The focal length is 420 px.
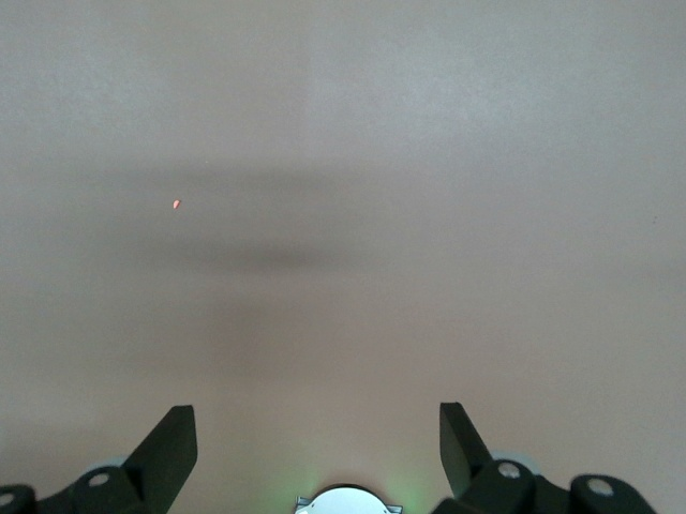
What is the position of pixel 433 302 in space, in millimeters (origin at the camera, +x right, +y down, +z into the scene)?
(126, 63, 597)

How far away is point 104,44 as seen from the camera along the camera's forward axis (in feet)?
1.695

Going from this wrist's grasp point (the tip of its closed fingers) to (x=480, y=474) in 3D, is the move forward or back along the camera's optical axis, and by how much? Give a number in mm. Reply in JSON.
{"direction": "back", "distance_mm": 59}

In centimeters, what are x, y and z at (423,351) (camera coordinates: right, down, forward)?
(11.7, 14.0, 62.2)

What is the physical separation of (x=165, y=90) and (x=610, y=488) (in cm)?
59.0

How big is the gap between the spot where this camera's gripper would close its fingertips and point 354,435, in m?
0.560

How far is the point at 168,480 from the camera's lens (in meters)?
0.127

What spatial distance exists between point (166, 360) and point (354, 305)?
312mm

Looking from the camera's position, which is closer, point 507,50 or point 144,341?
point 507,50

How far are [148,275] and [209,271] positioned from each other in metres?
0.094

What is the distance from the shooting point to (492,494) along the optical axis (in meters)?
0.095

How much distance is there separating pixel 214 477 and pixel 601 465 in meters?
0.647

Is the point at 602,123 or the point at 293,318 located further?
the point at 293,318

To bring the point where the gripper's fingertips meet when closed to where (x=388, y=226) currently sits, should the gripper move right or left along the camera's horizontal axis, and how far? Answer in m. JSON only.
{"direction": "right", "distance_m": 0.069}

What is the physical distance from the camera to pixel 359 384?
2.116ft

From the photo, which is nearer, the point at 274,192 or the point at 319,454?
the point at 274,192

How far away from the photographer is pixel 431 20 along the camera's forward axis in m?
0.489

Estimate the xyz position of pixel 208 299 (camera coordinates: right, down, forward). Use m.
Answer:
(-0.204, 0.060, 0.615)

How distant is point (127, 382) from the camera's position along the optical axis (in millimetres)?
668

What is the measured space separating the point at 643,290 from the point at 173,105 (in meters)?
0.686

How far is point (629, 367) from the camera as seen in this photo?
610 millimetres

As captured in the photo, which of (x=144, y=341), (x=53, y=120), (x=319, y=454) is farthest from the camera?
(x=319, y=454)

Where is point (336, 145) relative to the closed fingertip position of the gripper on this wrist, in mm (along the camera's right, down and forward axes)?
(-2, -207, 375)

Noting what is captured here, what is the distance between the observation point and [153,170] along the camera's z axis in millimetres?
562

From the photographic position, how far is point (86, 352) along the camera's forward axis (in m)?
0.655

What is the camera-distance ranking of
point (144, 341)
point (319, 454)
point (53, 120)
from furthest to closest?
point (319, 454) → point (144, 341) → point (53, 120)

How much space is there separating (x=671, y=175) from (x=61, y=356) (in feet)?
3.026
